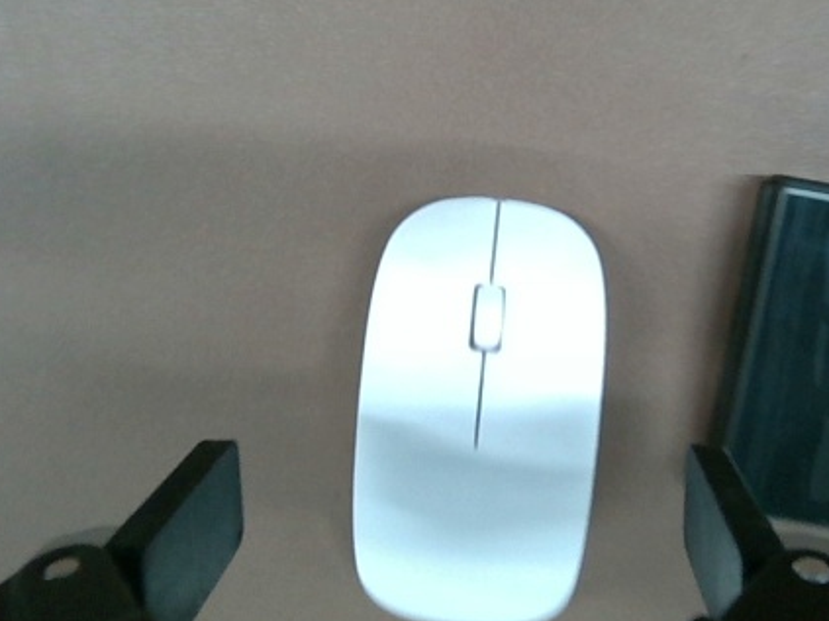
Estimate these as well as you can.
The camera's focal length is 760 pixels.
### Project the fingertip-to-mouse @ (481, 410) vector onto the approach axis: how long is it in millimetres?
about 13 millimeters

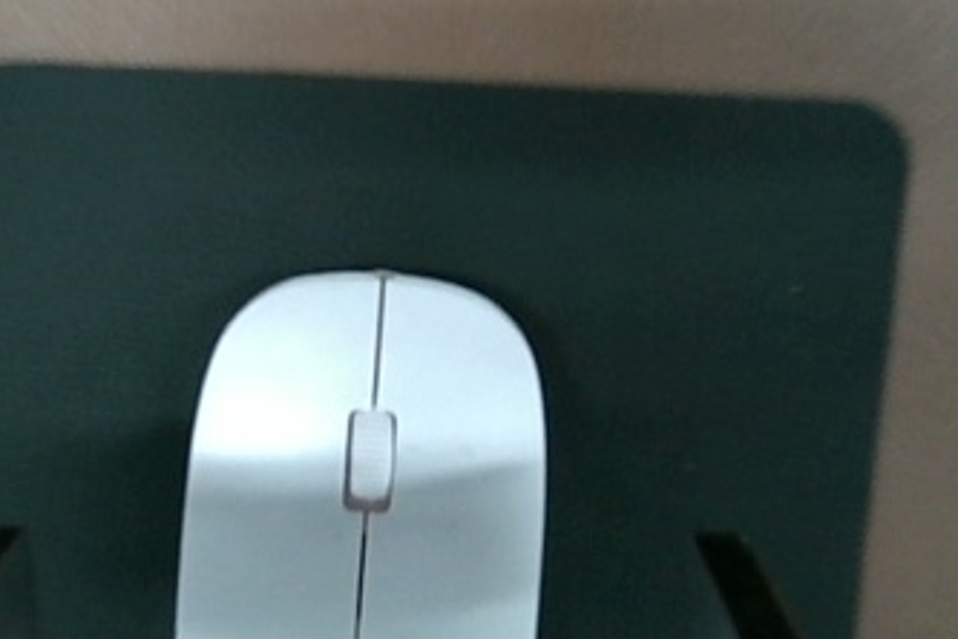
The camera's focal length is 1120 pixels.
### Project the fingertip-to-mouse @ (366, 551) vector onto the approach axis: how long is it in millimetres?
about 9 millimeters

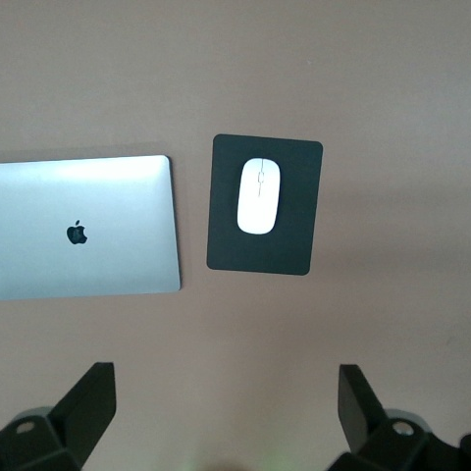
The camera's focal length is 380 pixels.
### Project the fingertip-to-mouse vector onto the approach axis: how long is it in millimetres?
about 405 millimeters

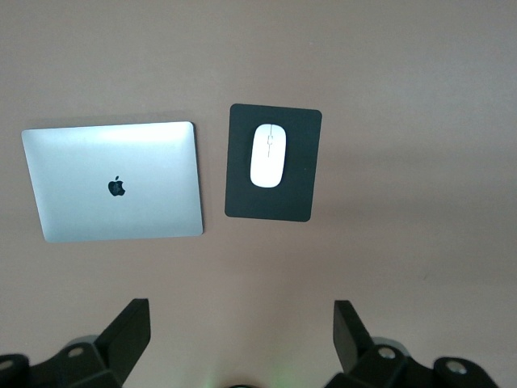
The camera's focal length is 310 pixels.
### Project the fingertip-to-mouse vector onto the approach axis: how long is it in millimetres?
about 398 millimeters

